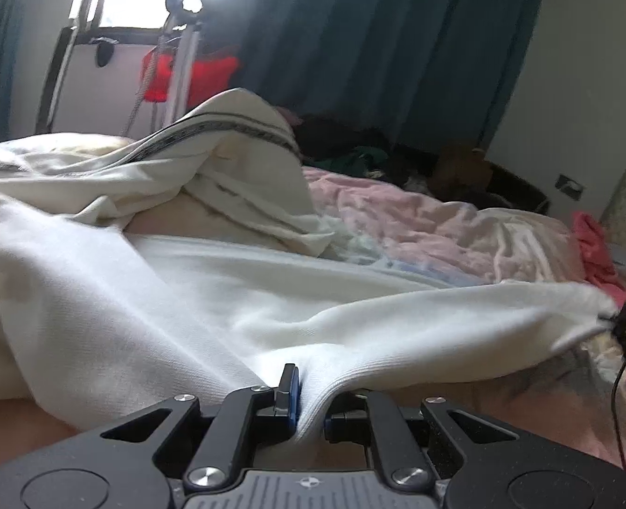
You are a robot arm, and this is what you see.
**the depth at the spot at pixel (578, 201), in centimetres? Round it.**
132 cm

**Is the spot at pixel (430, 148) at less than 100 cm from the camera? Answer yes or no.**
no

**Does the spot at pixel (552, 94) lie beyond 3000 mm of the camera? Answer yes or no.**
no

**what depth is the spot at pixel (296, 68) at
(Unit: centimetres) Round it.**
149 cm

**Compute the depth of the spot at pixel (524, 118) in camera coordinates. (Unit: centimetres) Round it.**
163 cm

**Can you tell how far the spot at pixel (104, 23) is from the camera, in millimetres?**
1245 mm

